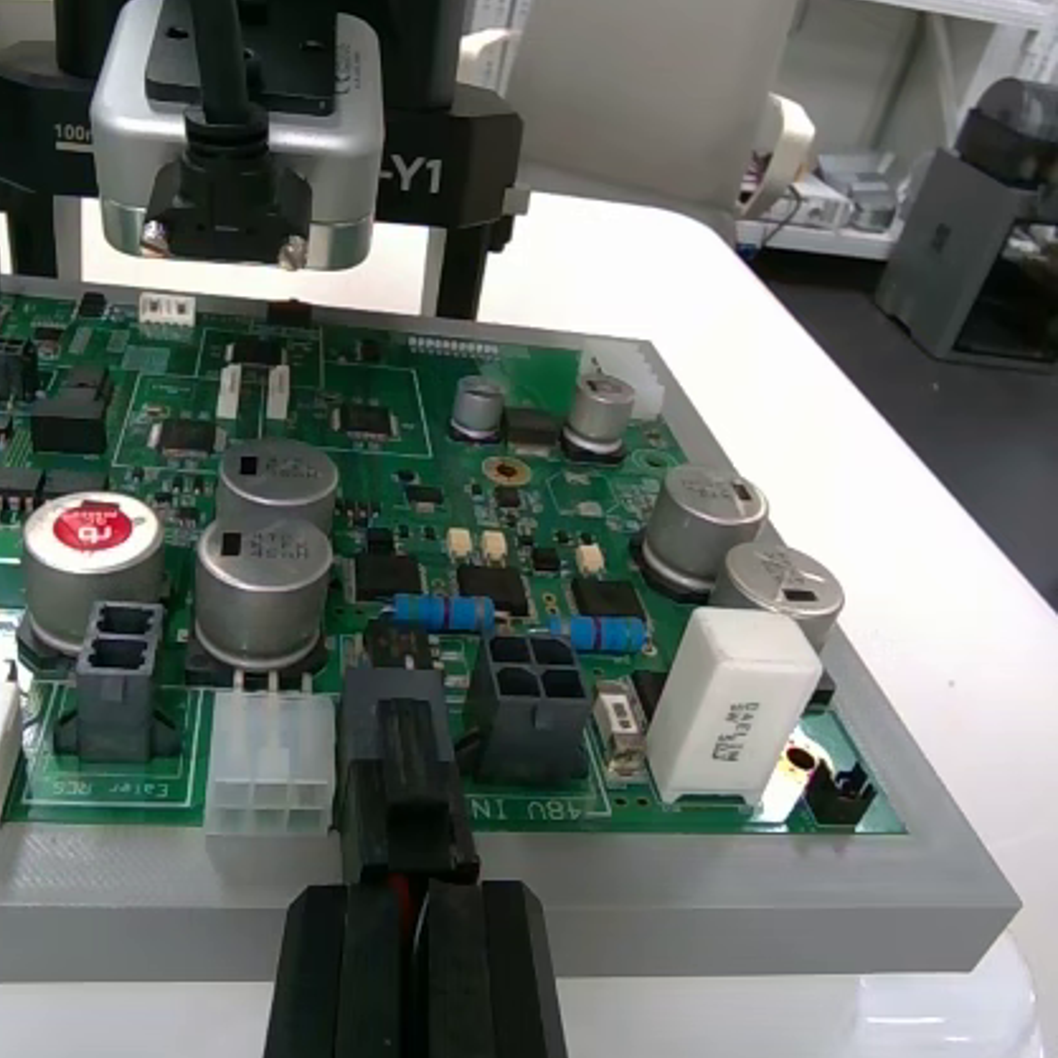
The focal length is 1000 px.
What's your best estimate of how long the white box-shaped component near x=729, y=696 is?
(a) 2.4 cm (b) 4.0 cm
a
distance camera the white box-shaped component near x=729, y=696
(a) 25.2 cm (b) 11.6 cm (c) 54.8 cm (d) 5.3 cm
b
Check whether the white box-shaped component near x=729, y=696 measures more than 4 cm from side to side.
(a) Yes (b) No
b
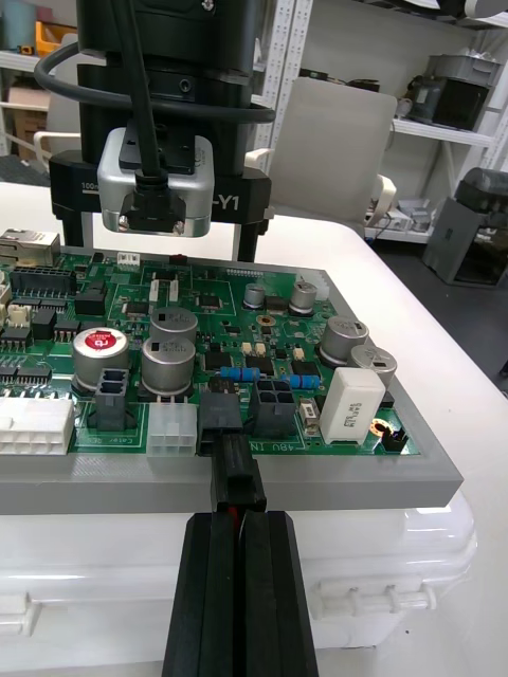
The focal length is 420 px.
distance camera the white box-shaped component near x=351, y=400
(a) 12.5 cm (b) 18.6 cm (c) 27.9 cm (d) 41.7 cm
a
